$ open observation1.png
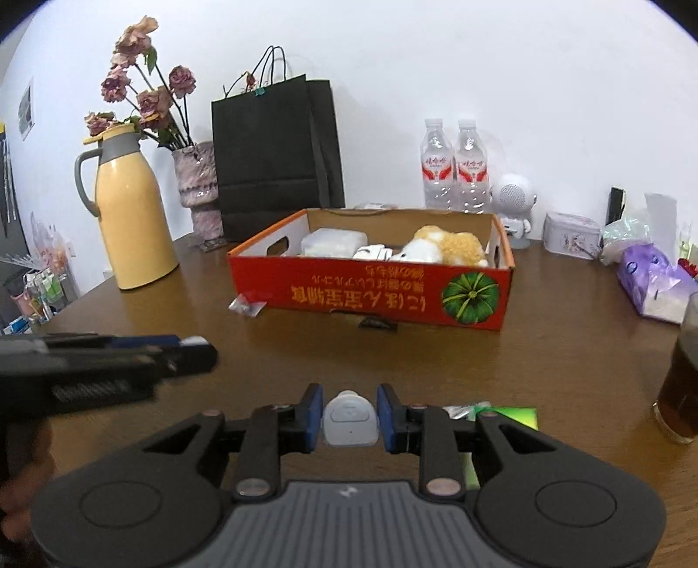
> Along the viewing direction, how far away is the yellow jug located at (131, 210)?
It's roughly 457 millimeters from the lens.
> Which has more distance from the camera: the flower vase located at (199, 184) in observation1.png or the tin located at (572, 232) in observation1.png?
The flower vase is farther.
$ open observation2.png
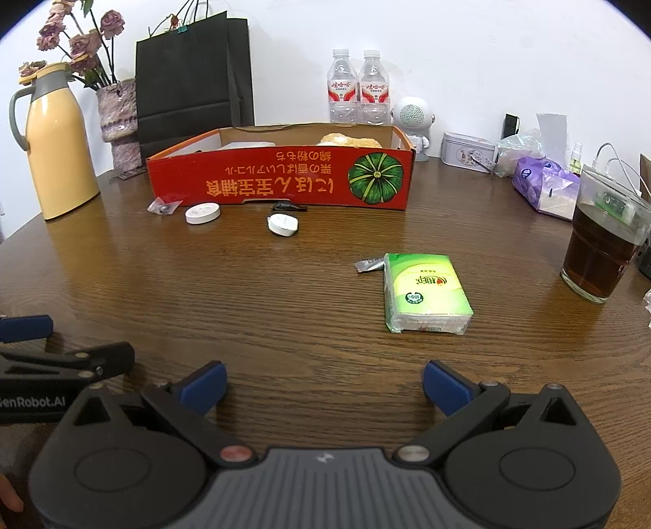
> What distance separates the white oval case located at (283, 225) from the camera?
About 272 millimeters from the camera.
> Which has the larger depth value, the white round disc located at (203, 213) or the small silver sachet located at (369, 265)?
The white round disc is further away.
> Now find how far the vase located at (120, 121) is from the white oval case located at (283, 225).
Approximately 602 millimeters.
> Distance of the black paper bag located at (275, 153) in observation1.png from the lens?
About 550 millimeters.
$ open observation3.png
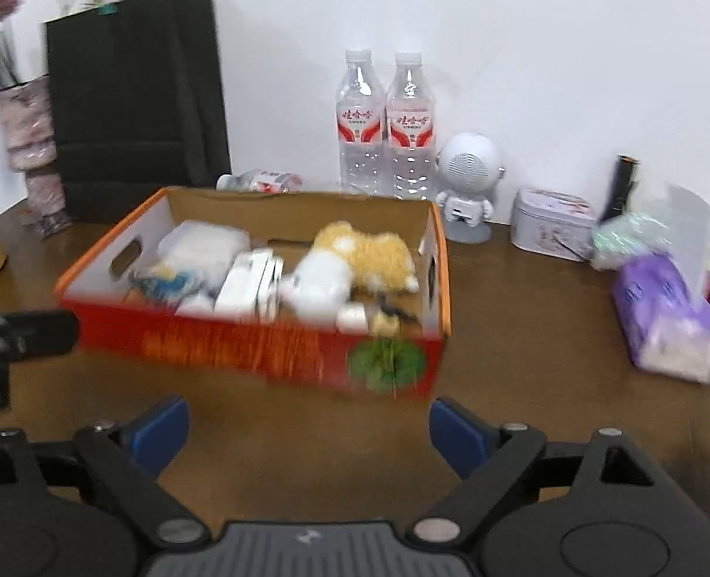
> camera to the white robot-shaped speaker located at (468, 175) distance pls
506 millimeters, roughly.
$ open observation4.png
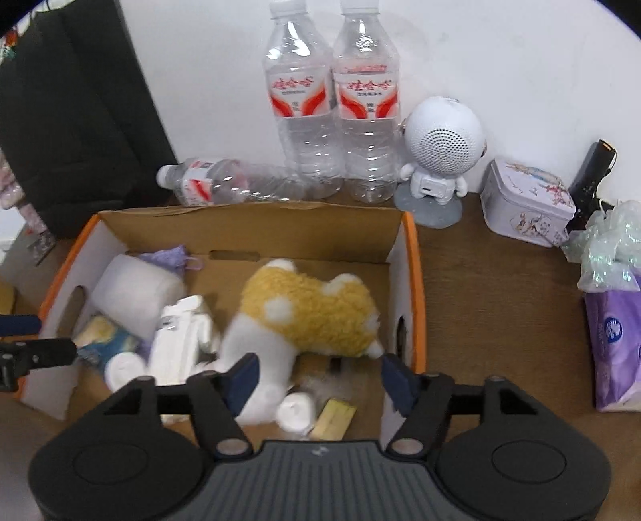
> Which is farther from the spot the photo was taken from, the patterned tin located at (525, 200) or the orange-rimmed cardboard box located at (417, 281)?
The patterned tin is more distant.
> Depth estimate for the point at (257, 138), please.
Roughly 332 millimeters.
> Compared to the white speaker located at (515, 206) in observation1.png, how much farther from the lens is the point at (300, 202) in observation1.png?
By about 89 millimeters.
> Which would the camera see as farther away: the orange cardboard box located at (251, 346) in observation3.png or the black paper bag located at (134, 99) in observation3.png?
The black paper bag sits farther back.
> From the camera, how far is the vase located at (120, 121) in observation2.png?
499 millimeters.
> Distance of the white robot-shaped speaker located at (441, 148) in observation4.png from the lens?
It's roughly 234 millimeters from the lens.
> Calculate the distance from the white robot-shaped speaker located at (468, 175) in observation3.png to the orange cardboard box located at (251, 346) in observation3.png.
~339 millimeters
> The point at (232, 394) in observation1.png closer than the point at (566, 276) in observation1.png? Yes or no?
yes
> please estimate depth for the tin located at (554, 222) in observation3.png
That's 508 millimeters.
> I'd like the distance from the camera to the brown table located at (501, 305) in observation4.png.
It's 251 millimeters away.
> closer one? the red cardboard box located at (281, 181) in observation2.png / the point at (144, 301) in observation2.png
It's the point at (144, 301) in observation2.png.
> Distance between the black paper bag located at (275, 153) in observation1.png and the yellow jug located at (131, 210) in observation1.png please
The distance is about 289 millimeters.
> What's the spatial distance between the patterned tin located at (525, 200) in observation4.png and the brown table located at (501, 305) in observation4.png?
It's about 115 millimeters.
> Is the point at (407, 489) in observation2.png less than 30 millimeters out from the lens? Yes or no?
no
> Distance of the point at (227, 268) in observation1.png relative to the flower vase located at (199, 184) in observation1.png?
Straight line: 271 millimeters.
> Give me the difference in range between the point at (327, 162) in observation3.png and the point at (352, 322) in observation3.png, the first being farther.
Approximately 231 millimeters.
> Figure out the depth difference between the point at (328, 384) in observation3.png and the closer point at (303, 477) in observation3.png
By about 54 millimeters.
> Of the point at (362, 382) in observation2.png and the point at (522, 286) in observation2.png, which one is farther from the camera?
The point at (522, 286) in observation2.png.
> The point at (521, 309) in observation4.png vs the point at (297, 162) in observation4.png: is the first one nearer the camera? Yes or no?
yes
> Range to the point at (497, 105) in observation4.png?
The depth is 237 millimeters.
